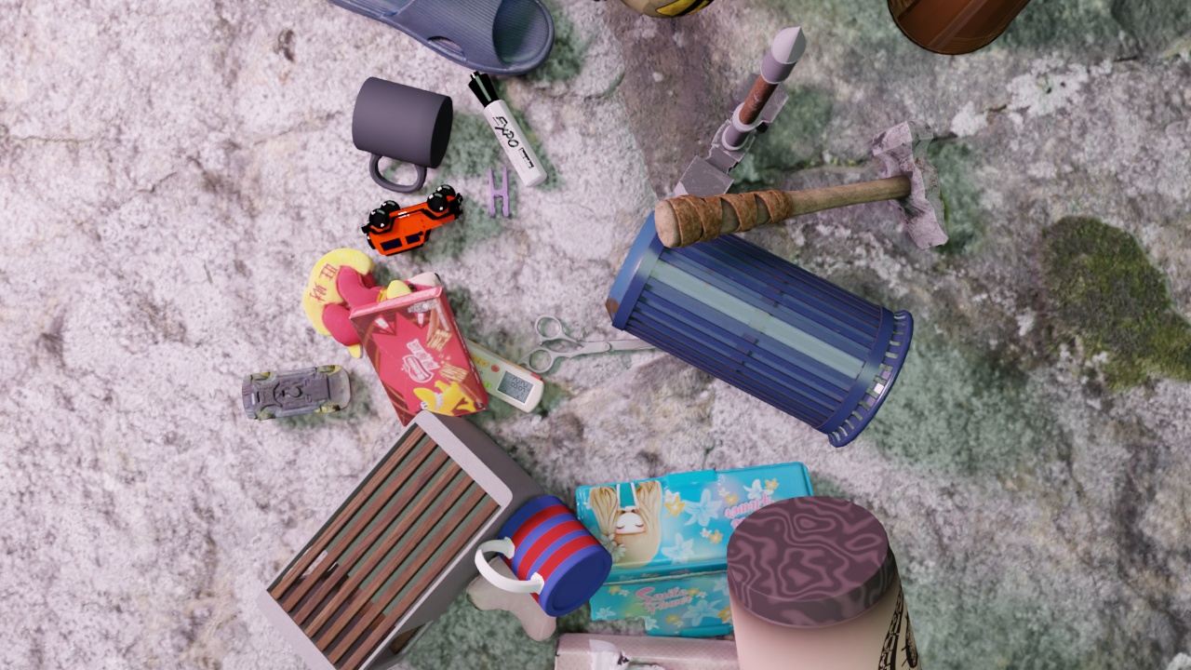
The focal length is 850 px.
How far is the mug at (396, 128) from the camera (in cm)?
83.4
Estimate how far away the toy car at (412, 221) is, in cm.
83.4
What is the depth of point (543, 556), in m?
0.71
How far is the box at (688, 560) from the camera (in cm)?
81.7
